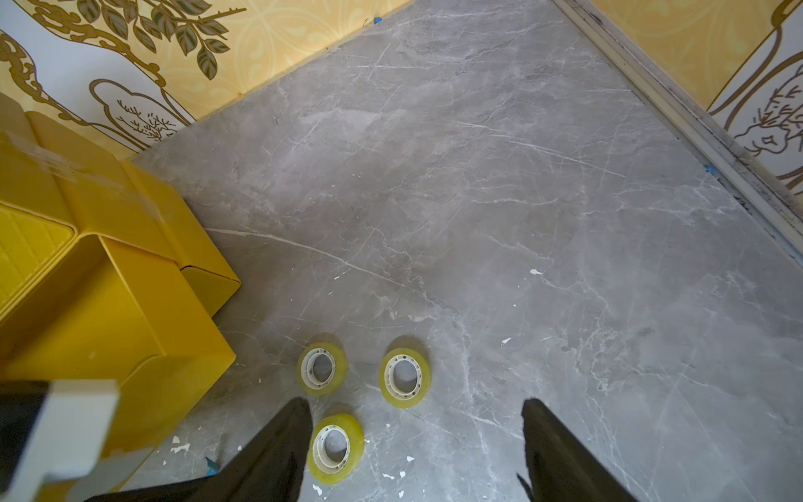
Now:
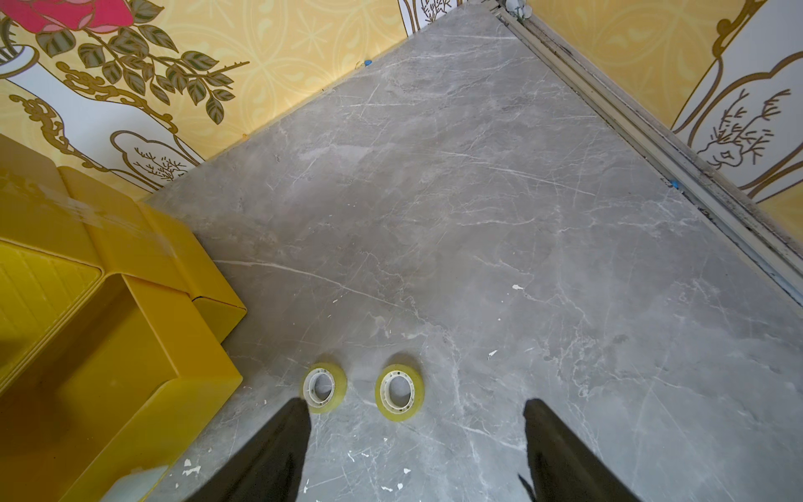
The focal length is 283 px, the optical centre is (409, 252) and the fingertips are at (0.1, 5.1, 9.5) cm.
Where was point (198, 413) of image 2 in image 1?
[187, 390]
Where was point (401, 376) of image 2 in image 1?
[407, 360]
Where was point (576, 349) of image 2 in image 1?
[596, 340]
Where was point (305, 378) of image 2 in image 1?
[303, 358]
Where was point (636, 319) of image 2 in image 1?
[663, 312]
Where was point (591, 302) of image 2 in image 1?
[615, 291]
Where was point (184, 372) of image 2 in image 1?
[169, 347]
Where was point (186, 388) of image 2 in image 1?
[173, 364]
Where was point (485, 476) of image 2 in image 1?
[494, 468]
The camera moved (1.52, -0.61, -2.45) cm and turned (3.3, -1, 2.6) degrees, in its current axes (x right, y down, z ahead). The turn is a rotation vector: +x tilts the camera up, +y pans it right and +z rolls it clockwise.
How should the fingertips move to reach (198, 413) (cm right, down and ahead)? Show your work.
Match in image 1: (187, 390)
Lens distortion: small
Without the rotation = (187, 390) rotated by (-3.3, 1, -2.6) degrees = (195, 419)
Parallax in y = 419 − 413 = 6 px, too small to triangulate
Depth ≈ 23.0 cm
Right of the camera ≈ -17.3 cm
Down from the camera ≈ 12.2 cm
From the fingertips = (right, down, depth) − fingertips = (-17.3, 12.2, 23.0) − (0.1, 5.1, 9.5) = (-17.4, 7.1, 13.5) cm
Is that point where the fingertips would close? no
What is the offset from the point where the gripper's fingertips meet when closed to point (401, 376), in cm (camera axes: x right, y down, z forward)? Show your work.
Match in image 1: (407, 360)
Lens distortion: small
Without the rotation = (407, 360) rotated by (-3.3, 1, -2.6) degrees = (417, 379)
Parallax in x = 417 − 401 = 16 px
Pixels from centre = 417 − 409 = 8 px
Depth = (focal length × move right − pixels from centre × move ahead) ÷ parallax = (283 × 1.52 − 8 × (-2.45)) ÷ 16 = (430.16 − (-19.6)) ÷ 16 = 449.76 ÷ 16 = 28.1 cm
Right of the camera ≈ -0.9 cm
Down from the camera ≈ 11.5 cm
From the fingertips = (right, down, depth) − fingertips = (-0.9, 11.5, 28.1) − (0.1, 5.1, 9.5) = (-1.0, 6.4, 18.6) cm
Is that point where the fingertips would close? no
